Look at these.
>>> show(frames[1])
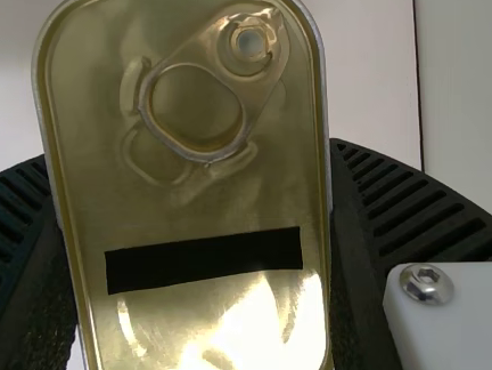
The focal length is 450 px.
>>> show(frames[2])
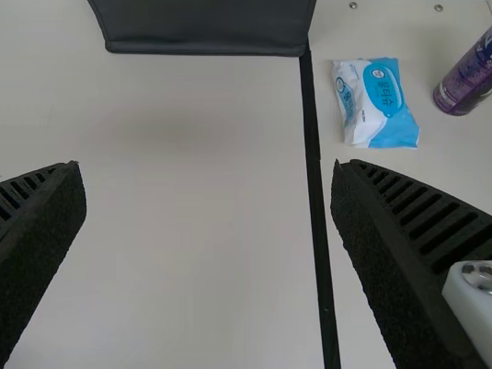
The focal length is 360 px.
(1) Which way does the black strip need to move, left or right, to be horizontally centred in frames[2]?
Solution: Left
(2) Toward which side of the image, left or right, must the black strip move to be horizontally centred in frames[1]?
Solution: Right
